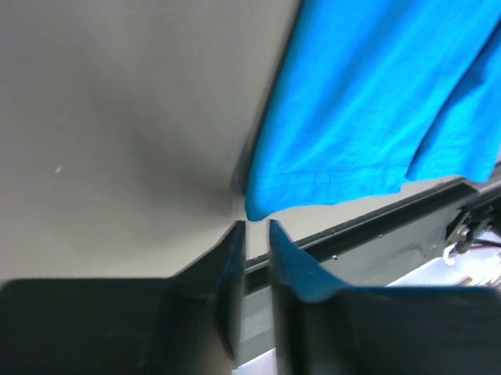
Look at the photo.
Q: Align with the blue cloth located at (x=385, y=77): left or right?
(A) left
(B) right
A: B
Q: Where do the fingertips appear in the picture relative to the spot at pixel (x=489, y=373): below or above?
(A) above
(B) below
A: A
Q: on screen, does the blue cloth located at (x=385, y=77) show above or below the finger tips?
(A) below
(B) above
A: B
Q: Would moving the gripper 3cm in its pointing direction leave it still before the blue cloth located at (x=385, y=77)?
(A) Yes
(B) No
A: A
